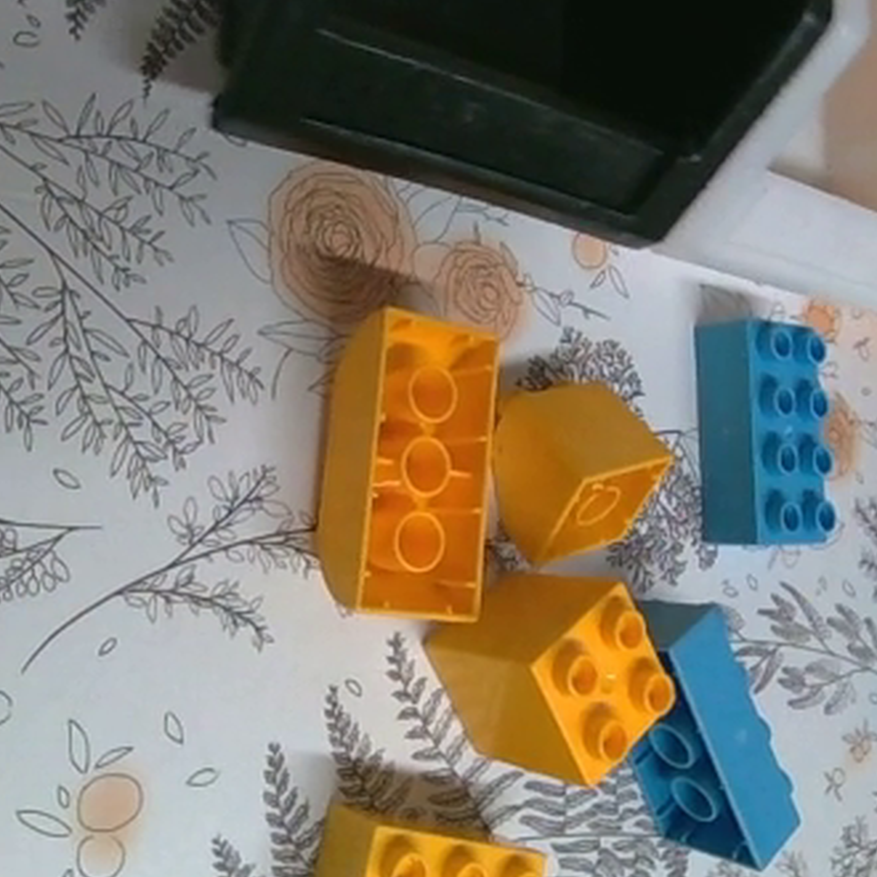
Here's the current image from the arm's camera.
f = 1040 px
Should a stitched panorama frame go on the right or left edge to reveal more space on the side of the gripper opposite the blue lego at column 766, row 463?
left

After the wrist spins the camera 360 degrees about its viewing axis, where does the blue lego at column 766, row 463 appear, left or right?
right

